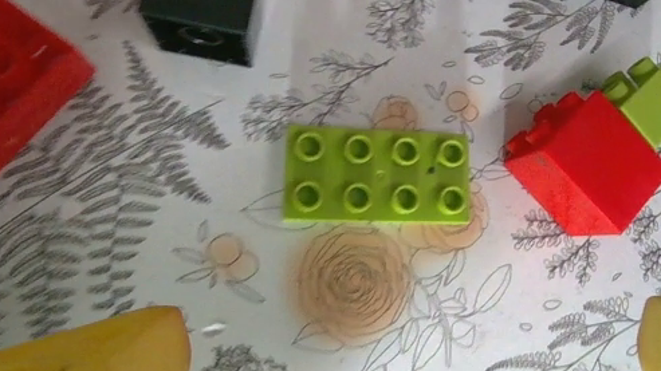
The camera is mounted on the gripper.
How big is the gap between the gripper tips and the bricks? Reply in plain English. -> It measures 85 millimeters.
